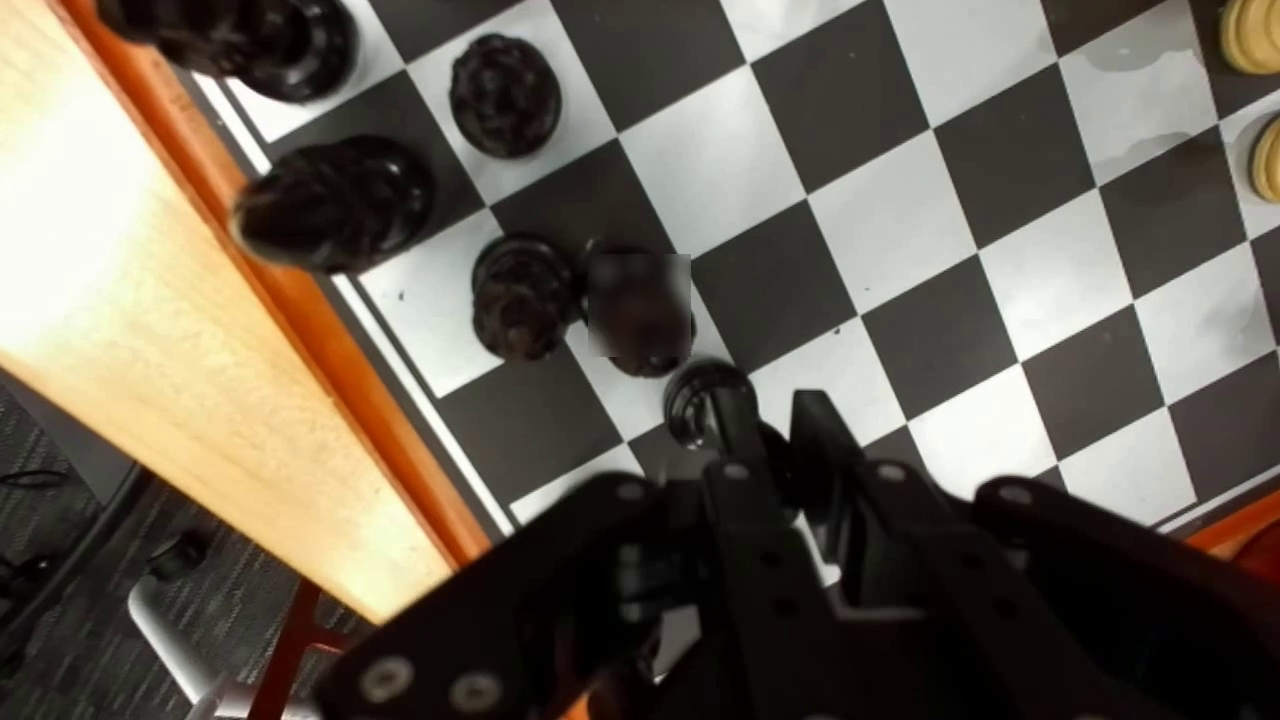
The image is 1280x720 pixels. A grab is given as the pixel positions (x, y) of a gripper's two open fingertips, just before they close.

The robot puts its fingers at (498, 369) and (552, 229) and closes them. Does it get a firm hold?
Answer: Yes

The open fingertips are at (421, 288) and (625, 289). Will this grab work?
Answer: No

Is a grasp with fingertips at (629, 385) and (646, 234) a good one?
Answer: Yes

